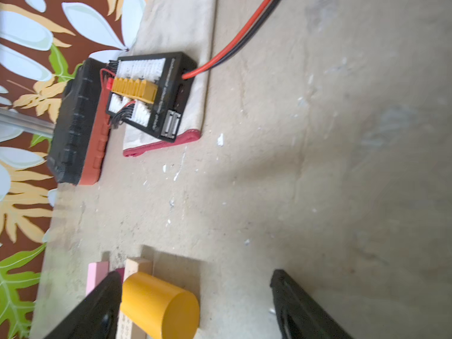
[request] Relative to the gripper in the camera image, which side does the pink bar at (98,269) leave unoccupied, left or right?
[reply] Right
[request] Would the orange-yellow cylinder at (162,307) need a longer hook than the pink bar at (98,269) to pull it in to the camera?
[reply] No
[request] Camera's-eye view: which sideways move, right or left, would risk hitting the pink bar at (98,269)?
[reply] Left
